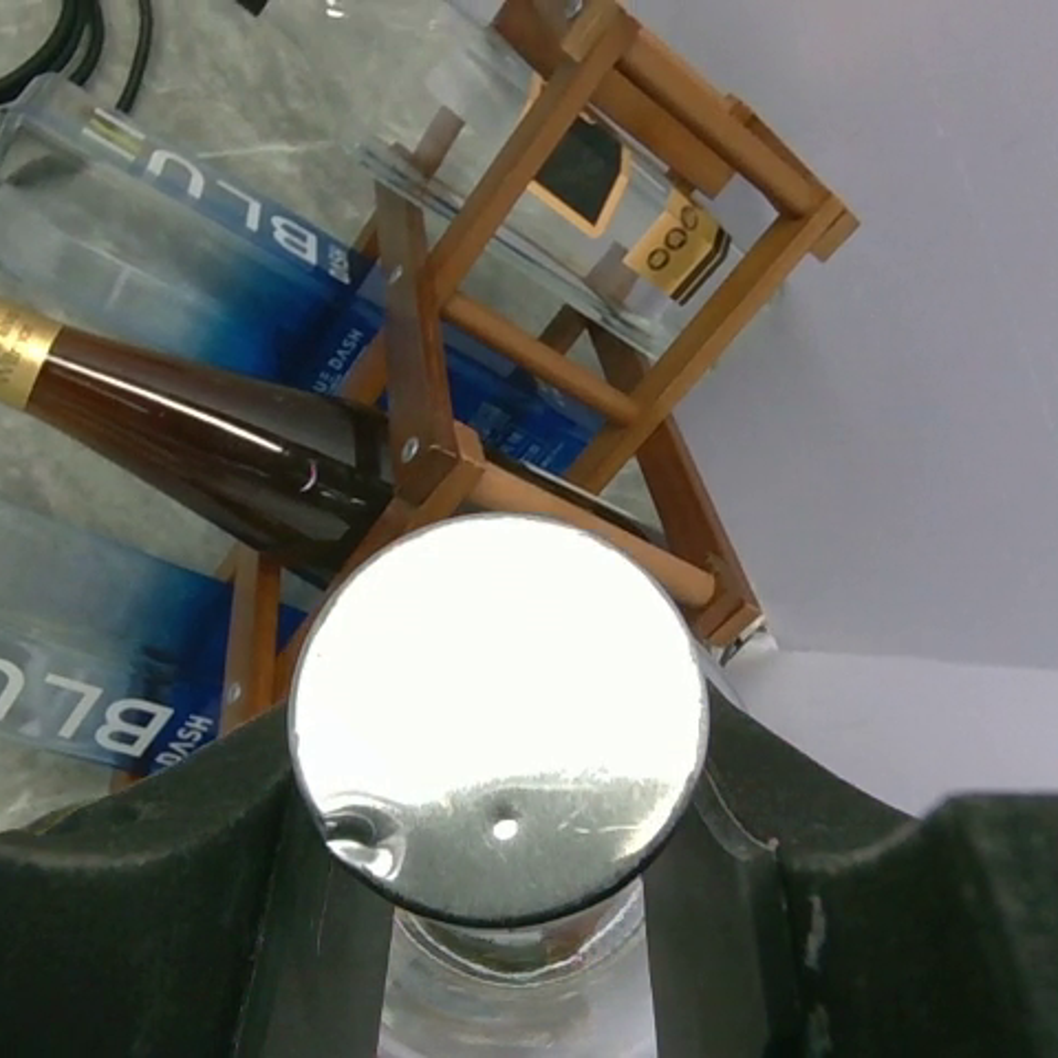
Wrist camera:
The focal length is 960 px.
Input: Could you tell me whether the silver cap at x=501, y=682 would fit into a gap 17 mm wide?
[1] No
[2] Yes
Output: 1
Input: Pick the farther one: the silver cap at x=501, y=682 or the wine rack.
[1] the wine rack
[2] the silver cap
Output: 1
